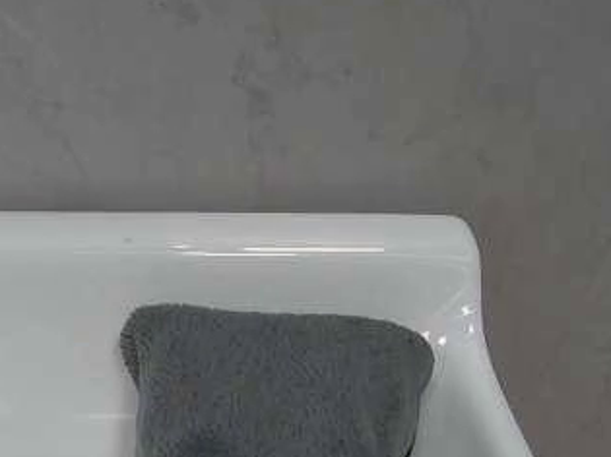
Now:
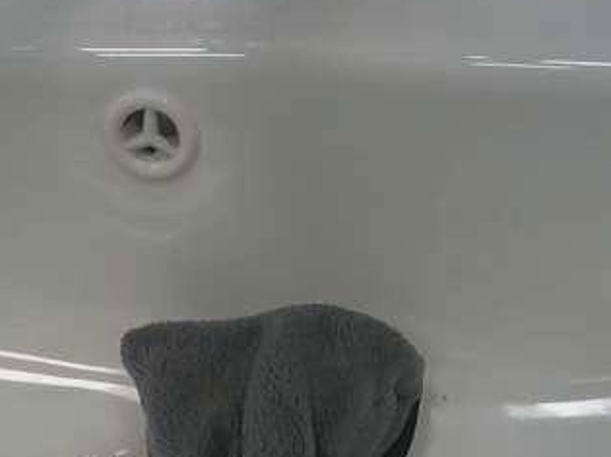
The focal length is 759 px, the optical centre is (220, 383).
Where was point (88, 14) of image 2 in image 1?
out of view
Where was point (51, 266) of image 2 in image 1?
out of view
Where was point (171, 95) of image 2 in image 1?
out of view
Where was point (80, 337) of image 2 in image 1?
out of view
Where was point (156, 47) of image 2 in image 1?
out of view
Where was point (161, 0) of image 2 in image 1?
out of view
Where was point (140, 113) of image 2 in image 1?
out of view
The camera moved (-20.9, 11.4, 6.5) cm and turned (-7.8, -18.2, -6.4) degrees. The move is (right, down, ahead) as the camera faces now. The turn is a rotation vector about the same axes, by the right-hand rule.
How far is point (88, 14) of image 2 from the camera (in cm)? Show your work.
Match in image 1: out of view, so can't triangulate
Depth ≈ 23.6 cm
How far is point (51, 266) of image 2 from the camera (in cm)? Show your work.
Match in image 1: out of view, so can't triangulate
Depth ≈ 27.0 cm
